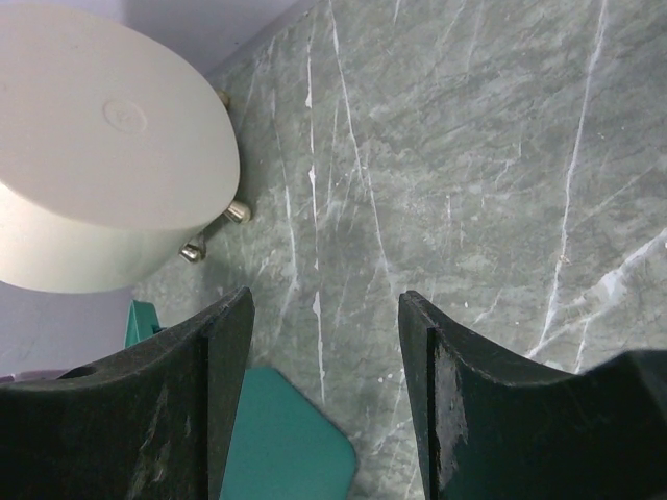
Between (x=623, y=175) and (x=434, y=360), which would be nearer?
(x=434, y=360)

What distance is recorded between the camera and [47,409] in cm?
4.6

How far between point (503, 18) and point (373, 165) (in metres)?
0.13

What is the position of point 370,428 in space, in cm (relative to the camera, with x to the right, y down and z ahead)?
(2.3, 14.6, 32.7)

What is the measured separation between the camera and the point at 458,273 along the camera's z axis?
276 mm

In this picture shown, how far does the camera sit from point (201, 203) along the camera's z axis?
392 mm

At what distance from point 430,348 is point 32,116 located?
358mm

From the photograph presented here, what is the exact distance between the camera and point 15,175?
29.0 cm

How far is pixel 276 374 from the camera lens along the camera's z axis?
40.6cm

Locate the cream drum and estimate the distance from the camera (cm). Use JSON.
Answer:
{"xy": [104, 198], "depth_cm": 32.7}

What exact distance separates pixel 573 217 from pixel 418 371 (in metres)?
0.17

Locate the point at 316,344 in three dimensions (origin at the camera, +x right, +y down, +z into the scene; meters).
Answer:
(-0.023, 0.089, 0.376)

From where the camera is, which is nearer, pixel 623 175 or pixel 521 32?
pixel 623 175

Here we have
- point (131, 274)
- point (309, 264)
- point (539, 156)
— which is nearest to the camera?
point (539, 156)

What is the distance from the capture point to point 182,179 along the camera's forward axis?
0.38 m

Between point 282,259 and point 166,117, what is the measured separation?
0.18 metres

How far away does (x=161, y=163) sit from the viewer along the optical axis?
1.228 feet

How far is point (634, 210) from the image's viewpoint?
206 mm
